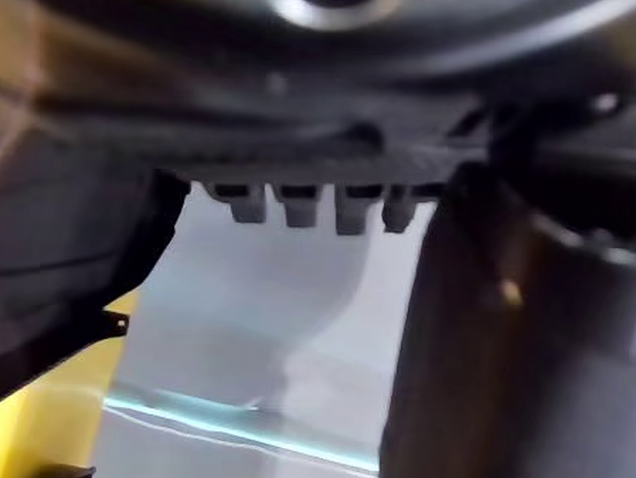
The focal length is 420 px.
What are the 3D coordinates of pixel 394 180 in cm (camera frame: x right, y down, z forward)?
(1.4, -1.0, 7.6)

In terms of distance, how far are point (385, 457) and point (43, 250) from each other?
0.230 m

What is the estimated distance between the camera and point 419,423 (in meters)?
0.057

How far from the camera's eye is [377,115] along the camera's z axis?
0.175 feet

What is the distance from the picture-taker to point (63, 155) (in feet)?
0.749

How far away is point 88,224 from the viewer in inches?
10.80

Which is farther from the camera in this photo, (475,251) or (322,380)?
(322,380)

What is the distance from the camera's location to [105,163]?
0.912 ft

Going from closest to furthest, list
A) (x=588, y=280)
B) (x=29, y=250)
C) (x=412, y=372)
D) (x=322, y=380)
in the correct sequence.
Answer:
(x=588, y=280), (x=412, y=372), (x=29, y=250), (x=322, y=380)

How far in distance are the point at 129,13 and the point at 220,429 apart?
0.804 metres

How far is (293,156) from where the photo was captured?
66mm

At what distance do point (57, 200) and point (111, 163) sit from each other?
0.057 metres

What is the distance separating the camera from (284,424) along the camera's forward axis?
741 millimetres

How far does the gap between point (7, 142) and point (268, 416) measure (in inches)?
27.18

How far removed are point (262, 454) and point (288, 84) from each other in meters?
0.791

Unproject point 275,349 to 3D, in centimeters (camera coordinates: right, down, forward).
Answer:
(-7.5, 20.0, 76.0)

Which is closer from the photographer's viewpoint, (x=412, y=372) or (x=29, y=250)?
(x=412, y=372)

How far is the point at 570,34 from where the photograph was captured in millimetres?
44

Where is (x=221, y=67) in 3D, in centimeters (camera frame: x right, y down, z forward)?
(-1.1, -1.9, 4.9)

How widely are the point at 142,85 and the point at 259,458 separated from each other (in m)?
0.791

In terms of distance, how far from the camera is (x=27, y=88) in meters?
0.056

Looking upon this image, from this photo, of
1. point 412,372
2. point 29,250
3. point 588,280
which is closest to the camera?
point 588,280
